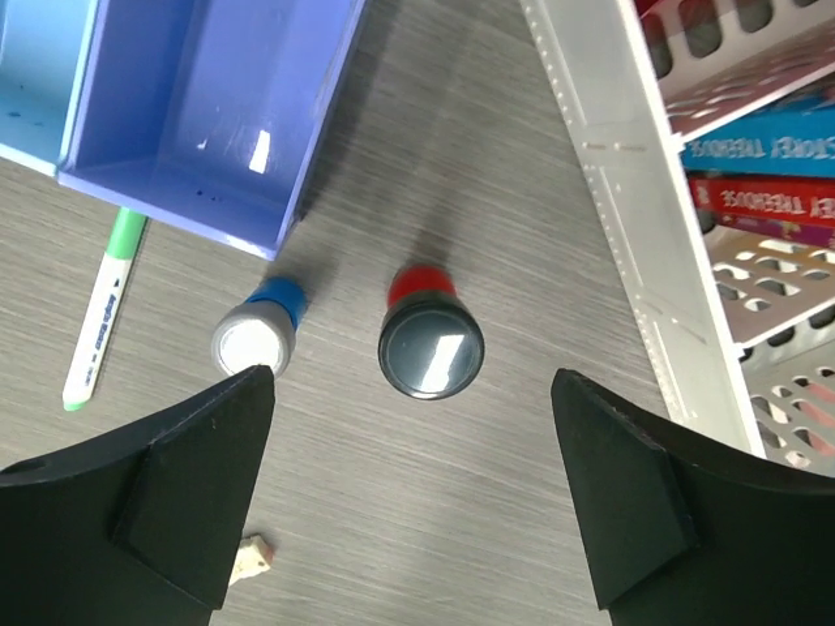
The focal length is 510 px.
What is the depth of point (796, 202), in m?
0.178
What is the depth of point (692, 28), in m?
0.228
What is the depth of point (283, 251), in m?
0.258
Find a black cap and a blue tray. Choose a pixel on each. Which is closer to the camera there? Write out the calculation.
Black cap: at (431, 351), depth ≈ 19.6 cm
Blue tray: at (206, 94), depth ≈ 23.0 cm
Comparison: 19.6 < 23.0
Closer: black cap
